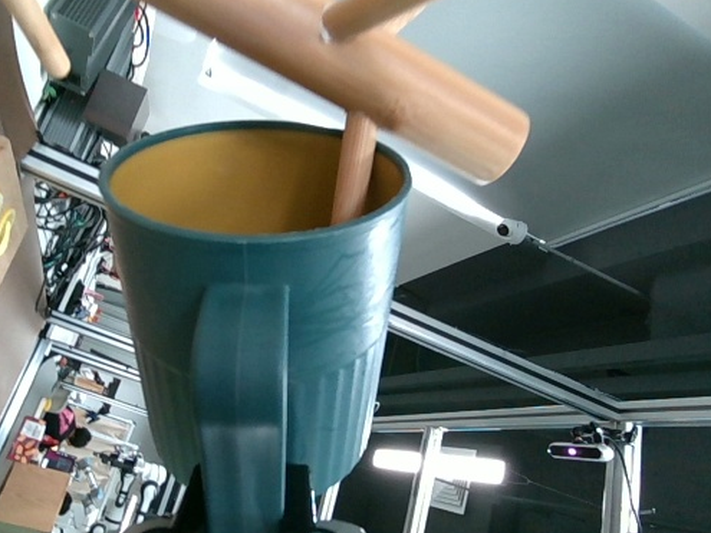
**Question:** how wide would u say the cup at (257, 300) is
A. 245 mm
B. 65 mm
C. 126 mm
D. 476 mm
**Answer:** B

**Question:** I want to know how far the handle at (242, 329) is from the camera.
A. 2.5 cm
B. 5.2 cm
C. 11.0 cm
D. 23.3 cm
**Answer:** C

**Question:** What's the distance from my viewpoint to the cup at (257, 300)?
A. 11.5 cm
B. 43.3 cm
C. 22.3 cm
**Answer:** A

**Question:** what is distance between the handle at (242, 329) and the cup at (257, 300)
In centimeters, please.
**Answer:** 0.8 cm

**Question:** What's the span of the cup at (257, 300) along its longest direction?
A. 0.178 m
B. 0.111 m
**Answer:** B

